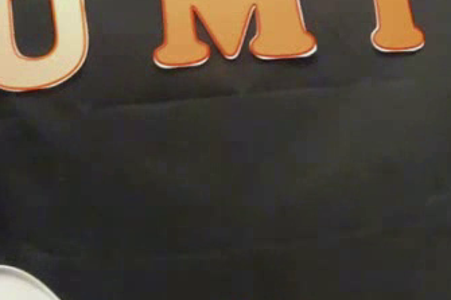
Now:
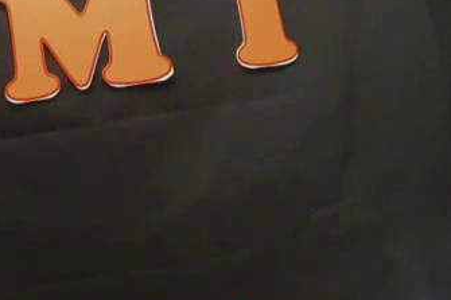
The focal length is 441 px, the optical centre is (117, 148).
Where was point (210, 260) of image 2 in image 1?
[334, 238]
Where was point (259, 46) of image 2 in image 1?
[390, 31]
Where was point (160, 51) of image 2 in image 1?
[305, 28]
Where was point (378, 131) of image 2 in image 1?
out of view
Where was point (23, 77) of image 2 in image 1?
[173, 42]
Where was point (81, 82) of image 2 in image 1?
[229, 52]
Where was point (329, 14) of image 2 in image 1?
[449, 6]
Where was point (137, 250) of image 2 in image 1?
[268, 225]
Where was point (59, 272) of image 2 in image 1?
[188, 243]
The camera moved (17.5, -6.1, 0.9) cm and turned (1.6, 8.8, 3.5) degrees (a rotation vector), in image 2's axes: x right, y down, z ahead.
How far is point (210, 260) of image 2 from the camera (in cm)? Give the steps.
Match in image 1: (334, 238)
Lens distortion: too large to triangulate
Depth by eye ≈ 107.7 cm
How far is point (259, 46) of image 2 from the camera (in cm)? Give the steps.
Match in image 1: (390, 31)
Lens distortion: too large to triangulate
Depth by eye ≈ 103.1 cm
